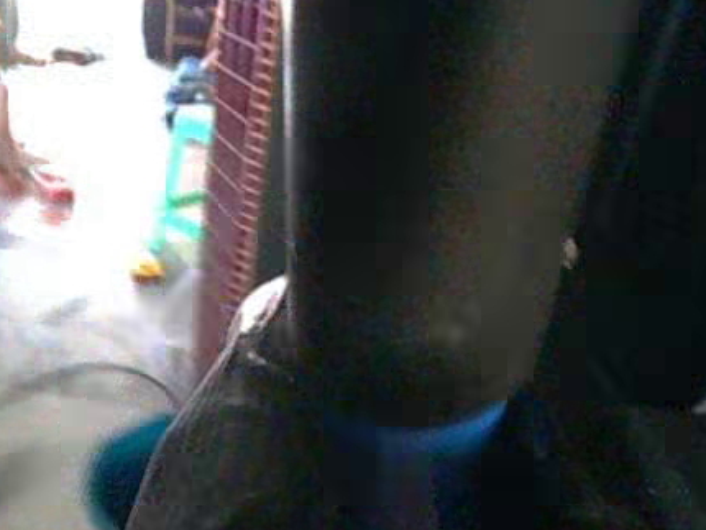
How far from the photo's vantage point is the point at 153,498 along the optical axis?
0.061m

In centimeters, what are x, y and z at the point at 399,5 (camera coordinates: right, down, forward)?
(0.5, -2.9, 7.4)

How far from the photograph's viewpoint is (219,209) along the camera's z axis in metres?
1.020

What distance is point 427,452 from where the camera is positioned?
0.068 m

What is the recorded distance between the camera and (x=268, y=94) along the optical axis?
847mm

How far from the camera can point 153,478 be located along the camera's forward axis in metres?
0.064

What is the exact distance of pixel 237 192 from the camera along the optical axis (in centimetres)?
94.0

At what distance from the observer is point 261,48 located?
82.1 centimetres

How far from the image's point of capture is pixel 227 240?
0.997m

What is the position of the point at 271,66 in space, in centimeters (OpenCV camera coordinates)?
(-10.2, -24.8, 82.7)

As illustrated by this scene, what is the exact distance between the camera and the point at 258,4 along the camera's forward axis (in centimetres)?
82.0

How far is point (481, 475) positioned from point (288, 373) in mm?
23

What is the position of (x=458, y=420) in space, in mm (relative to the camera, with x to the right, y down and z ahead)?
(10, 15, 66)
